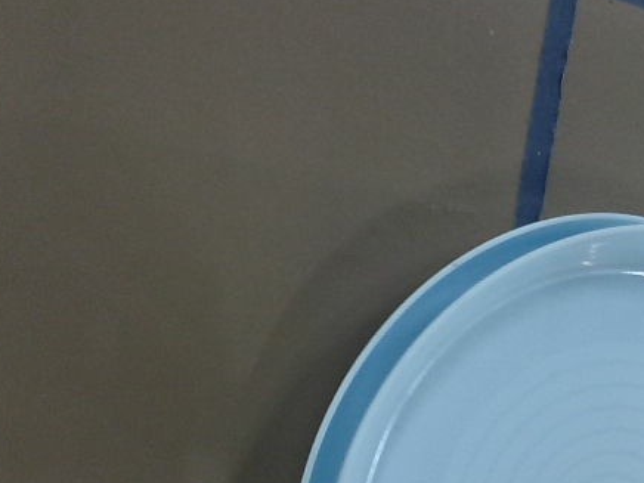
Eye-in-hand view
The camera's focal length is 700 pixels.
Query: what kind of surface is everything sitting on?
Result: a plain brownish-grey surface
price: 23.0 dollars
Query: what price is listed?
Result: 23.0 dollars
Query: Find the distance between the darker crescent @ x=387, y=349 and the camera. Reply in plain English.
Result: Approximately 0.189 m.
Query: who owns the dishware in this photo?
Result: i can't tell who owns it just from the photo.
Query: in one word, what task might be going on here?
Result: stacking
